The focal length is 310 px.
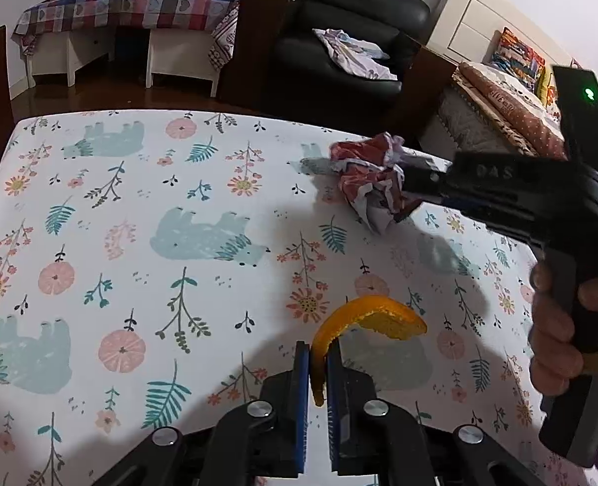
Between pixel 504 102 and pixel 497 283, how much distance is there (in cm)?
98.1

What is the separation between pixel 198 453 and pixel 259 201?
15.9 centimetres

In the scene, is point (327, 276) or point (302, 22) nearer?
point (327, 276)

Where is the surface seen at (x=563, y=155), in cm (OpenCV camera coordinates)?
(68.1, -25.2, 55.6)

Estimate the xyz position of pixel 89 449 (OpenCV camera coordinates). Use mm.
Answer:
(-88, 81, 82)

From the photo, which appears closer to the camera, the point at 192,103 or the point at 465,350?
the point at 465,350

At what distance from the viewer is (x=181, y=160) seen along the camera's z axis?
203mm

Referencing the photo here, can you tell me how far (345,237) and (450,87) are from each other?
1269 millimetres

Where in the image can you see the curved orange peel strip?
[375, 318]

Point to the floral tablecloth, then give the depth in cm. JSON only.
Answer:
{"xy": [116, 241], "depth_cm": 15.0}

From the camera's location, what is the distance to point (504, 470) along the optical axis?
0.041 meters

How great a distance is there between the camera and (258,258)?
170 mm

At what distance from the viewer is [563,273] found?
0.112m

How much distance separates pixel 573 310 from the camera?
0.339 ft

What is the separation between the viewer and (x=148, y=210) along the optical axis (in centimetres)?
16.9

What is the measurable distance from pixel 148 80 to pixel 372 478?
64.27 inches

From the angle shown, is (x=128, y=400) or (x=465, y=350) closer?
(x=128, y=400)

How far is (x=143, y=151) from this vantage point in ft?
0.650

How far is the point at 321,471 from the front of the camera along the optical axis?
0.340 ft
